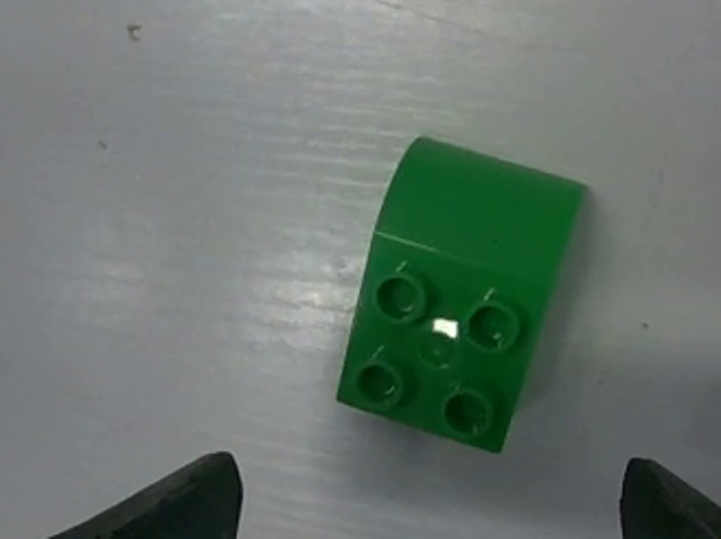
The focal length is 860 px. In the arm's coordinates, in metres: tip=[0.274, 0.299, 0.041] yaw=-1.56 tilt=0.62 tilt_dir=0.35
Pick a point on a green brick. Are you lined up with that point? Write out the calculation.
Green brick: pixel (456, 325)
Going straight down, the gripper lands at: (462, 428)
Error right in the picture ≈ 0.004 m
Error up in the picture ≈ 0.026 m
Picture right, in the arm's axes = (cos(yaw), sin(yaw)) = (cos(-1.56), sin(-1.56)) = (0.011, -1.000)
Picture up, in the arm's axes = (-sin(yaw), cos(yaw)) = (1.000, 0.011)
Move = error right × picture right + error up × picture up = 0.004 × (0.011, -1.000) + 0.026 × (1.000, 0.011) = (0.026, -0.004) m
New position = tip + move = (0.274, 0.299) + (0.026, -0.004) = (0.300, 0.295) m
Distance to move = √(0.026² + (-0.004)²) = 0.026 m
Lined up (within 0.02 m)? 0.026 ≥ 0.02, so no
